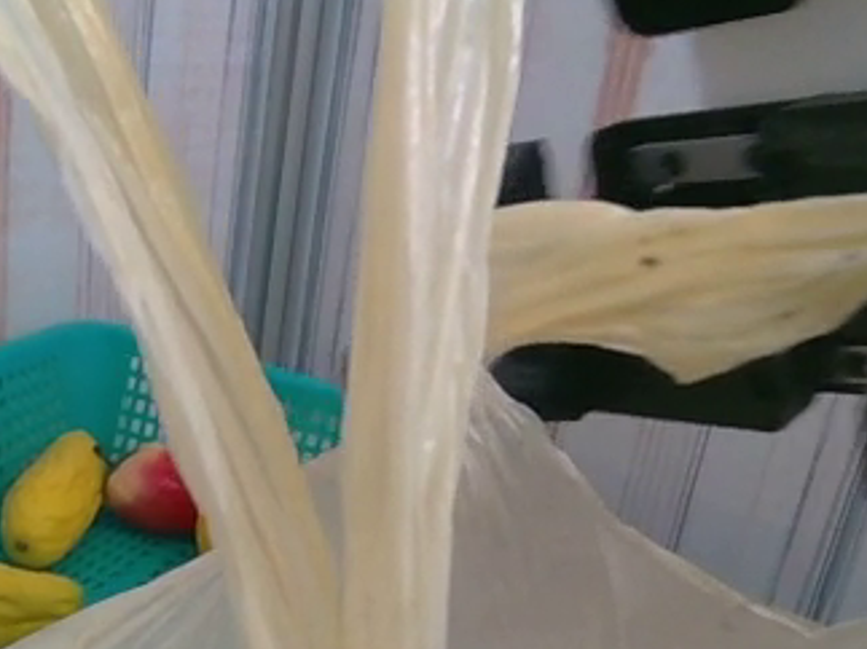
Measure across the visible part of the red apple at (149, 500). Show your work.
Real span ≈ 5.2 cm
Edges: (128, 457), (165, 531)
Apparent span = sqrt((165 - 128)^2 + (531 - 457)^2) = 83 px
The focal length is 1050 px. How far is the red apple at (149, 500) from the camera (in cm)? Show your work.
Depth = focal length * real span / apparent span = 1050 * 5.2 / 83 = 65.8 cm
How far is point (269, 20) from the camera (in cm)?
80.9
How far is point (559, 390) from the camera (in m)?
0.230
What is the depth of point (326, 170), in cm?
85.2
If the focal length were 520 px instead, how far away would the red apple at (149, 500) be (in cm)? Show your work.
Depth = focal length * real span / apparent span = 520 * 5.2 / 83 = 32.6 cm
